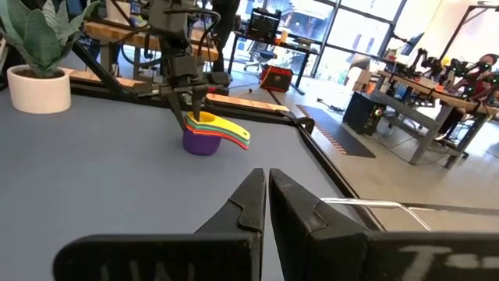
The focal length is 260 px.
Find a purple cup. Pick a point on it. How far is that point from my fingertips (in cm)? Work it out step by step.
Where the fingertips would meet: at (273, 183), depth ≈ 10.9 cm
Purple cup: at (199, 144), depth ≈ 50.4 cm
Forward = object depth − fingertip depth = 50.4 − 10.9 = 39.5 cm
Right of the fingertips ≈ -10.6 cm
Down from the fingertips ≈ -0.8 cm
Total distance = √(forward² + right² + down²) = √(39.5² + (-10.6)² + (-0.8)²) = 40.9 cm
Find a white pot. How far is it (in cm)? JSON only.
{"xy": [40, 96], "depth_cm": 49.8}
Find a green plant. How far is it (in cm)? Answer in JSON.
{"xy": [40, 32], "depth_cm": 45.0}
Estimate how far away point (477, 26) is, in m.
3.183
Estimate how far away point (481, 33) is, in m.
3.148
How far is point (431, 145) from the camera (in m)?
3.088
